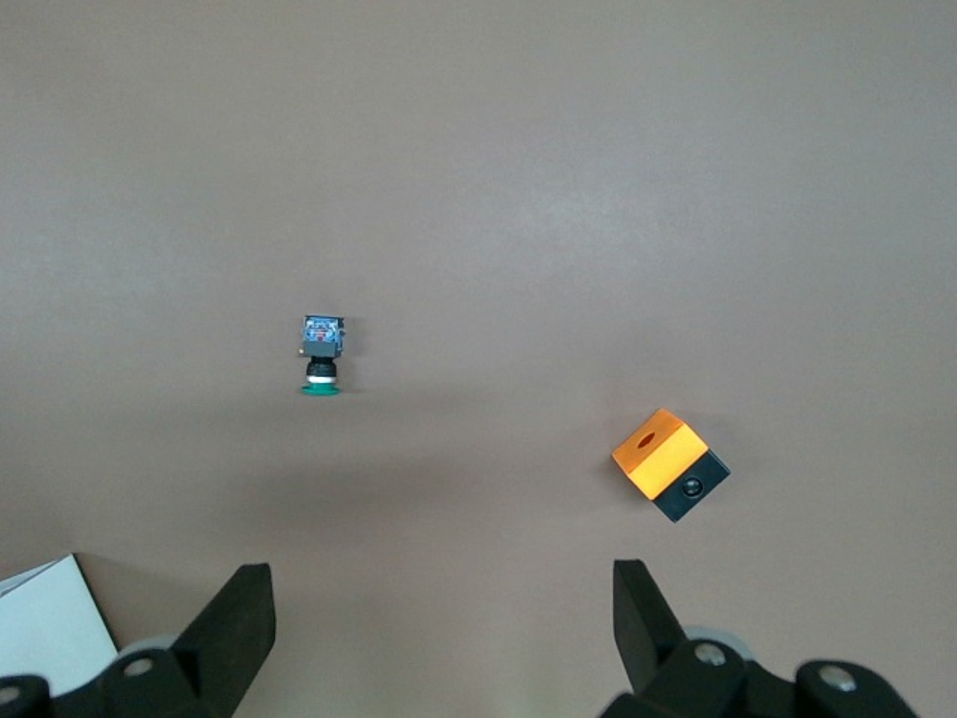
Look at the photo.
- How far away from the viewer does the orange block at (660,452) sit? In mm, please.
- The orange block at (660,452) sits about 524mm away.
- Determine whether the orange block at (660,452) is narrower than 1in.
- nope
